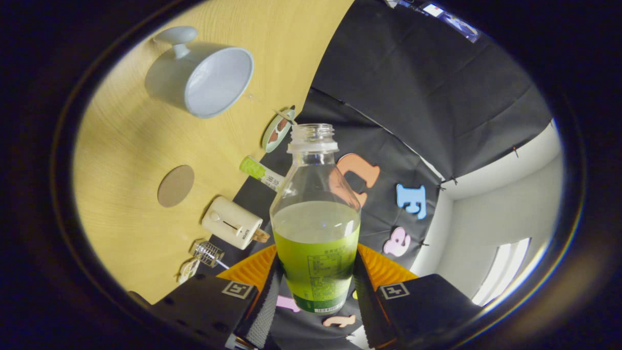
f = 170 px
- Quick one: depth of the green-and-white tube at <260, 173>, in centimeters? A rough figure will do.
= 51
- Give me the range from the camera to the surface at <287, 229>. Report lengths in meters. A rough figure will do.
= 0.09
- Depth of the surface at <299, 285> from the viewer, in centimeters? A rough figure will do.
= 10
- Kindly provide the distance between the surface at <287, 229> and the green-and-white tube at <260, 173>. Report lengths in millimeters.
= 439
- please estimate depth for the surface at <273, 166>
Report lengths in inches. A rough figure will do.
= 30
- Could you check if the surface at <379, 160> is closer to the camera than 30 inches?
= No.
